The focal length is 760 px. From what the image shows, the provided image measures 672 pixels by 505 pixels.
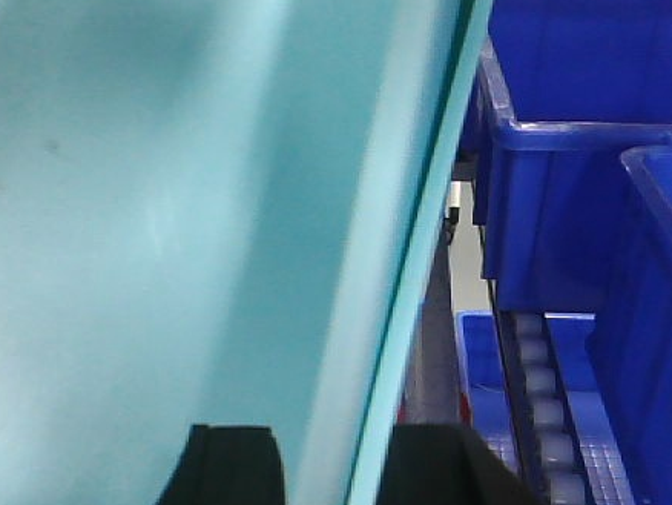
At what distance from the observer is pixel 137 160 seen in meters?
0.24

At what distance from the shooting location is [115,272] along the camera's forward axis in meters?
0.23

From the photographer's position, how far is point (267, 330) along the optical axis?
0.763 feet

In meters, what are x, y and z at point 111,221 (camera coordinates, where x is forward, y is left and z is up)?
(0.236, 0.070, 0.009)

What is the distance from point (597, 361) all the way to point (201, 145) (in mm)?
441

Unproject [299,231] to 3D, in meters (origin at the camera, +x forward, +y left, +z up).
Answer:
(0.242, 0.011, 0.007)

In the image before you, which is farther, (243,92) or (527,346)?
(527,346)

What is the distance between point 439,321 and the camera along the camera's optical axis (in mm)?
617

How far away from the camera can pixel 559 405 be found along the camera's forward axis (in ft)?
1.89

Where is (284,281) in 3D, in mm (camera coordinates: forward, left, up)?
(237, 16, -9)

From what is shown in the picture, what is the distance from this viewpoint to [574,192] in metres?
0.58

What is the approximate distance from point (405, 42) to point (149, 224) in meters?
0.10

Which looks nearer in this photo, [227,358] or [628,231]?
[227,358]

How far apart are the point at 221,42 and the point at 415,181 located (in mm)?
88

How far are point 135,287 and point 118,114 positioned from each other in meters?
0.06

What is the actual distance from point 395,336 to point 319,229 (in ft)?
0.19

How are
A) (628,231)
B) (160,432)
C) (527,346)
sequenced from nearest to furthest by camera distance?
(160,432) < (628,231) < (527,346)

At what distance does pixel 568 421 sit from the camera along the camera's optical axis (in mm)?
563

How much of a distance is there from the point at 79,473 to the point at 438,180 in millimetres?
132

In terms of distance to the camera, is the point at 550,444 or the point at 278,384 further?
the point at 550,444

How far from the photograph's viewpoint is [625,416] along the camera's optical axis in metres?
0.52

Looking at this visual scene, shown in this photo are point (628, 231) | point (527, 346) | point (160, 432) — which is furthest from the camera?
point (527, 346)

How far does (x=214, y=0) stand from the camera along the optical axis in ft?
0.84
